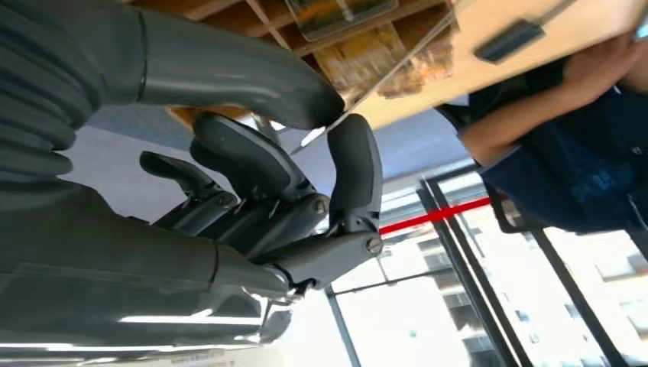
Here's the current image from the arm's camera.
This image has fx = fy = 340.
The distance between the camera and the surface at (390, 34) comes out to 22.6 cm.
